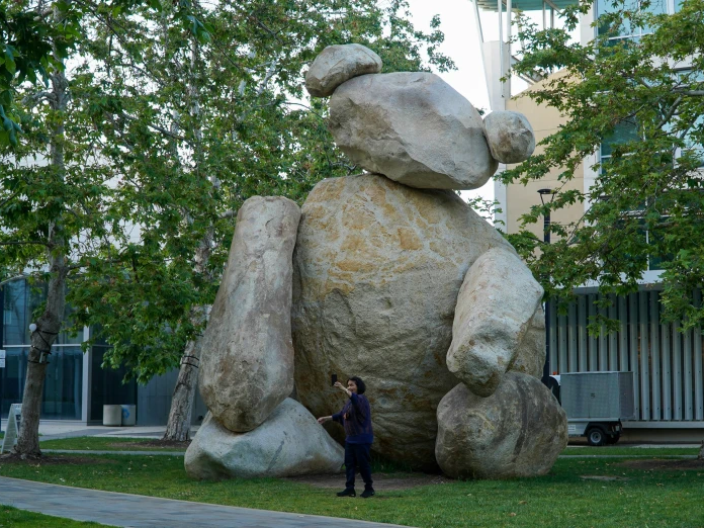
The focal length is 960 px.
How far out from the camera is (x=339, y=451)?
11382mm

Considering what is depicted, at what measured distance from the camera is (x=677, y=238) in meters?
12.0

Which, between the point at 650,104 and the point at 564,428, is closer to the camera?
the point at 564,428

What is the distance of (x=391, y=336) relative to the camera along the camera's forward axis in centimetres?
1081

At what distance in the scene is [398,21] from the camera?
2322cm

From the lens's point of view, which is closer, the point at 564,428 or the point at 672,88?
the point at 564,428

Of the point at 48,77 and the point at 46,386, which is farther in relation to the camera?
the point at 46,386

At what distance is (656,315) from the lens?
25.5 meters

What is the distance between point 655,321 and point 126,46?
16.9m

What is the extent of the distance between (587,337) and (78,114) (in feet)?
55.8

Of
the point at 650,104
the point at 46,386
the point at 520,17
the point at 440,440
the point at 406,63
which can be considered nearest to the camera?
the point at 440,440

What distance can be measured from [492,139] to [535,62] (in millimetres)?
5143

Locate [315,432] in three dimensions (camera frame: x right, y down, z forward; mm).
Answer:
(-424, 1936, 11061)

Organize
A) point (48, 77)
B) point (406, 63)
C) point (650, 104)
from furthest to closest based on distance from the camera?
point (406, 63), point (650, 104), point (48, 77)

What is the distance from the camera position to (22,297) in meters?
33.8

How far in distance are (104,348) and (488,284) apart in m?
25.2

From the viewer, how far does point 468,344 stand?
388 inches

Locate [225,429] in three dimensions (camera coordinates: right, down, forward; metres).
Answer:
(-1.41, 1.84, 10.71)

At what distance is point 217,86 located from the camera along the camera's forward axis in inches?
581

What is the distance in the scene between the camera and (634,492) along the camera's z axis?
10.1 meters

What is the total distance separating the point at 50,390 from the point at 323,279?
2538 centimetres

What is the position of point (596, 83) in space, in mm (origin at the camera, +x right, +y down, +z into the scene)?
(3528, -2608, 13912)

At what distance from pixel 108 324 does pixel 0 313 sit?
1388cm
